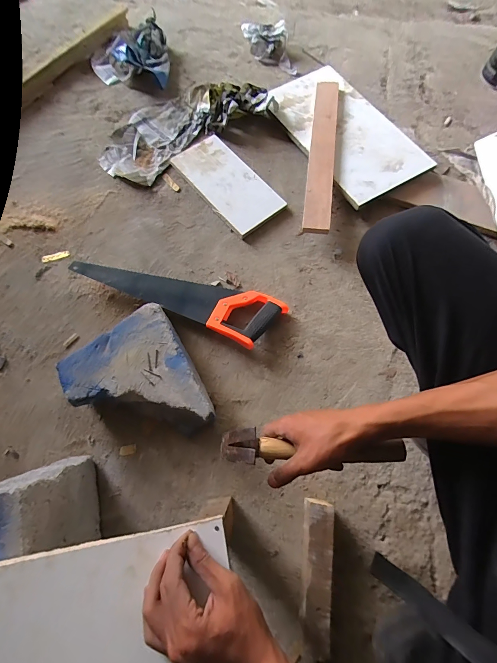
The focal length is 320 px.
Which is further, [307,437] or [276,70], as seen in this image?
[276,70]

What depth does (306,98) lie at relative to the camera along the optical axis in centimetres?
80.6

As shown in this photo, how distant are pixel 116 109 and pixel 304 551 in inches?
41.77

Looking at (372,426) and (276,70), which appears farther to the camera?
(276,70)

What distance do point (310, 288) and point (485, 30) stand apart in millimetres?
1027

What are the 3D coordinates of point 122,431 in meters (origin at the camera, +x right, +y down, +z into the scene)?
(-0.231, 0.183, 0.586)

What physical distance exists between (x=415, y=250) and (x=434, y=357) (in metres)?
0.114

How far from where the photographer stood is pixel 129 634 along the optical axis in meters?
0.321

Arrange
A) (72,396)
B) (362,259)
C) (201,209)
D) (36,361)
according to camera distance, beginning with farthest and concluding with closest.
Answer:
1. (201,209)
2. (36,361)
3. (72,396)
4. (362,259)

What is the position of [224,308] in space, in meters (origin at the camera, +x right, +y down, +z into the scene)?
(-0.046, -0.045, 0.629)

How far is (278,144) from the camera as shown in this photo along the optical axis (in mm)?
789

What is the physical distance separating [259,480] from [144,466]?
0.670 ft

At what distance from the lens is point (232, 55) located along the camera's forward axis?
2.884 feet

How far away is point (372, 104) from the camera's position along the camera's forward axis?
79.5 centimetres

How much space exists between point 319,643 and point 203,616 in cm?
29.4

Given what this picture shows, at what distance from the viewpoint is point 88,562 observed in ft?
1.099

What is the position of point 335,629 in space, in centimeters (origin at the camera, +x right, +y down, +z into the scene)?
(13.6, 46.4, 49.8)

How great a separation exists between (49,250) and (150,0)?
850 millimetres

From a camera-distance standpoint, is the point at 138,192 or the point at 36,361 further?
the point at 138,192

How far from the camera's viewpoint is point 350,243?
719 mm

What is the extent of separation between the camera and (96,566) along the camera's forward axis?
335 millimetres

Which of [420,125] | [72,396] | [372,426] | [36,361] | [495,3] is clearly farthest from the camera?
[495,3]

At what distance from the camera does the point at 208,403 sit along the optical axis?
0.528 meters
